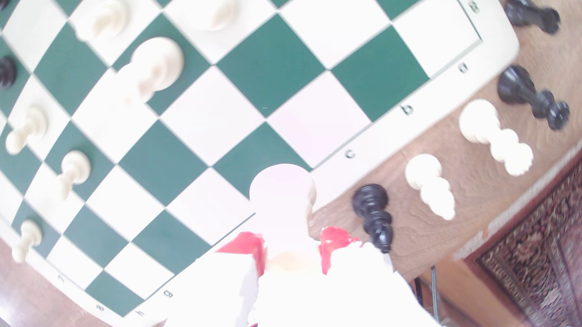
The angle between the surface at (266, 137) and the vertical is 89°.
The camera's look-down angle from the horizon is 62°.
